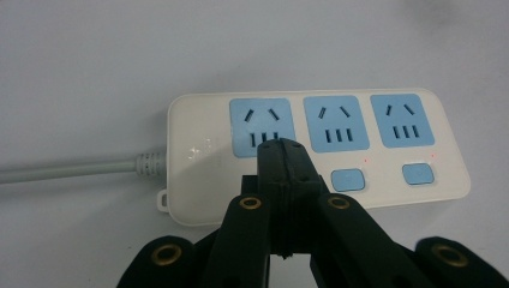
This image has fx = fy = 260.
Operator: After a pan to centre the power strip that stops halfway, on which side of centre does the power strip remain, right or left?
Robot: right
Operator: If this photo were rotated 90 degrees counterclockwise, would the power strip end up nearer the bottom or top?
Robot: top
